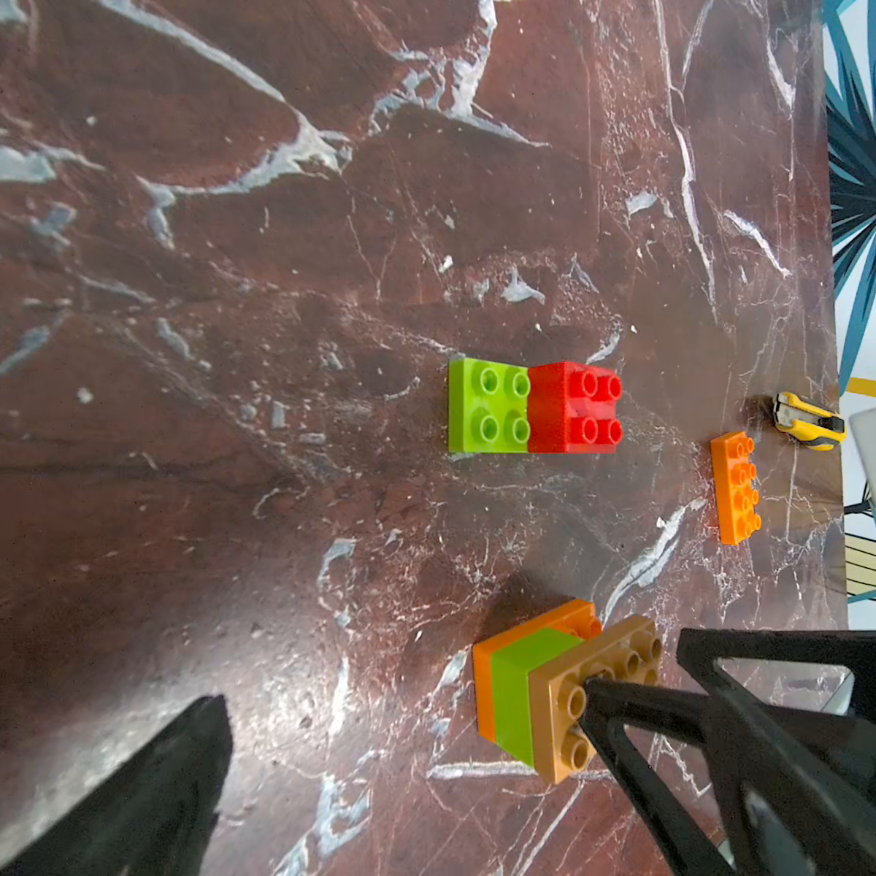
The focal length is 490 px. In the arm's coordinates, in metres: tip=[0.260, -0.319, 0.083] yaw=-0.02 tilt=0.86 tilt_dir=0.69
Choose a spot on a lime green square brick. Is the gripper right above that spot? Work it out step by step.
Lime green square brick: pixel (489, 387)
Spot straight below the gripper: (313, 627)
Gap right in the picture: about 0.061 m
Gap up in the picture: about 0.071 m
Picture right, in the arm's axes = (cos(yaw), sin(yaw)) = (cos(-0.02), sin(-0.02)) = (1.000, -0.020)
Picture up, in the arm's axes = (-sin(yaw), cos(yaw)) = (0.020, 1.000)
Move = gap right * picture right + gap up * picture up = 0.061 * (1.000, -0.020) + 0.071 * (0.020, 1.000) = (0.062, 0.070) m
Target = tip + move = (0.260, -0.319) + (0.062, 0.070) = (0.322, -0.249) m
Length of the move = sqrt(0.062^2 + 0.070^2) = 0.094 m
Lined up (within 0.02 m)? 0.094 >= 0.02, so no
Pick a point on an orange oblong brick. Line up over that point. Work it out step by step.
Orange oblong brick: pixel (737, 497)
Spot straight below the gripper: (313, 627)
Gap right in the picture: about 0.276 m
Gap up in the picture: about 0.025 m
Picture right, in the arm's axes = (cos(yaw), sin(yaw)) = (cos(-0.02), sin(-0.02)) = (1.000, -0.020)
Picture up, in the arm's axes = (-sin(yaw), cos(yaw)) = (0.020, 1.000)
Move = gap right * picture right + gap up * picture up = 0.276 * (1.000, -0.020) + 0.025 * (0.020, 1.000) = (0.277, 0.019) m
Target = tip + move = (0.260, -0.319) + (0.277, 0.019) = (0.537, -0.300) m
Length of the move = sqrt(0.277^2 + 0.019^2) = 0.278 m
Lined up before moving (within 0.02 m)? 0.278 >= 0.02, so no
